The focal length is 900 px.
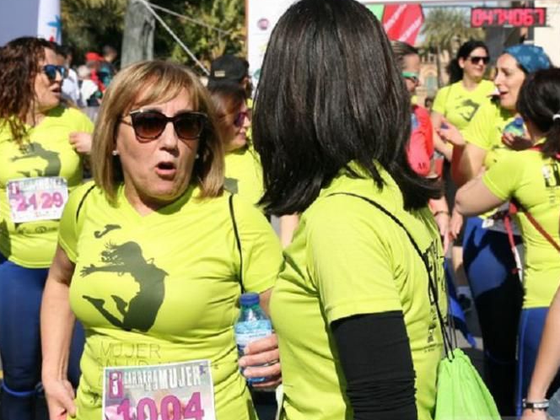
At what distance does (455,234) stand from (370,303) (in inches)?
159

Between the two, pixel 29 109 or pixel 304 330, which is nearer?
pixel 304 330

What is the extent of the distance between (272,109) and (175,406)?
1.13 meters

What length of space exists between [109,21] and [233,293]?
3192cm

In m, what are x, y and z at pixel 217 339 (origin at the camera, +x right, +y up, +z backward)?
(-0.19, -0.39, -2.71)

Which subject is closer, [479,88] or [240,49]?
[479,88]

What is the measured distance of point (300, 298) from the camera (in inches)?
71.6

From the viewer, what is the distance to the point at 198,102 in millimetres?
2854

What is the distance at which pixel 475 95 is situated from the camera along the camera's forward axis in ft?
24.2

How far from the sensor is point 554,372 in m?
2.85

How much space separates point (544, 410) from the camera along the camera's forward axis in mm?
2868

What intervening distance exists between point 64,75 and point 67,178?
0.59 m

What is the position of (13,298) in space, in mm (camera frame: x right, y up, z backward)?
(-1223, -407, -4125)

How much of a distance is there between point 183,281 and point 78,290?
1.11 feet

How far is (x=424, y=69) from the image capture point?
7052 centimetres

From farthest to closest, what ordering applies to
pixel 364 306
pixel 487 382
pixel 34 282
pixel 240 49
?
pixel 240 49
pixel 487 382
pixel 34 282
pixel 364 306

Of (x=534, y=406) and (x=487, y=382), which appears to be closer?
(x=534, y=406)

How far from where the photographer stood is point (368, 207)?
5.60 feet

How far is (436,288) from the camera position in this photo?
1.89 metres

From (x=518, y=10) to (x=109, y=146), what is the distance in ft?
88.9

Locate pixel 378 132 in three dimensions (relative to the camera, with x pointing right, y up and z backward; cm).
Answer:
(20, 15, -179)

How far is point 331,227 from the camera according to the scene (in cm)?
168

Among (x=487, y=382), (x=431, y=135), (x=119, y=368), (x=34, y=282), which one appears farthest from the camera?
(x=431, y=135)
